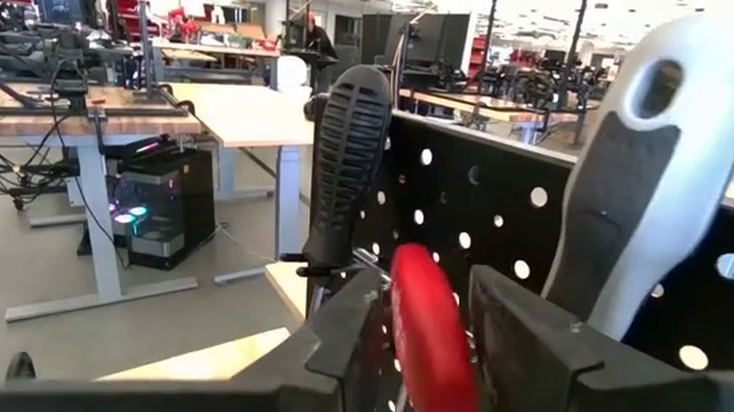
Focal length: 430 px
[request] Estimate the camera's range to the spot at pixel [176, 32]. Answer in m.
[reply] 4.71 m
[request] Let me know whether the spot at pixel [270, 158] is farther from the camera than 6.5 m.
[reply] No
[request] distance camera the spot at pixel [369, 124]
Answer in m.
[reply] 0.17 m
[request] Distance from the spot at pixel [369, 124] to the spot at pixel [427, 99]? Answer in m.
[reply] 3.48 m
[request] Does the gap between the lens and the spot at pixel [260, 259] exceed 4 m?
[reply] No
